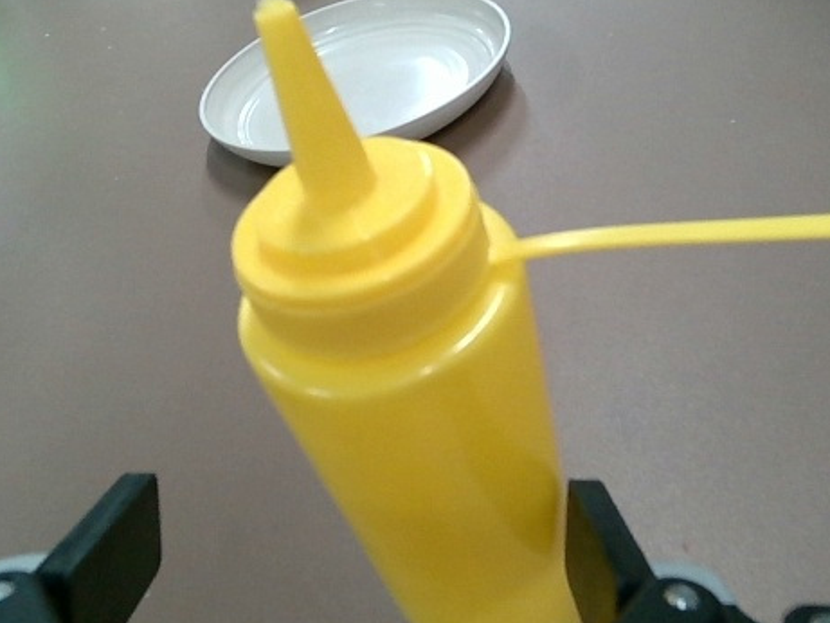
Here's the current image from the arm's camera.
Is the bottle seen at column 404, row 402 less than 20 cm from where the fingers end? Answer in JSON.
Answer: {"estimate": true}
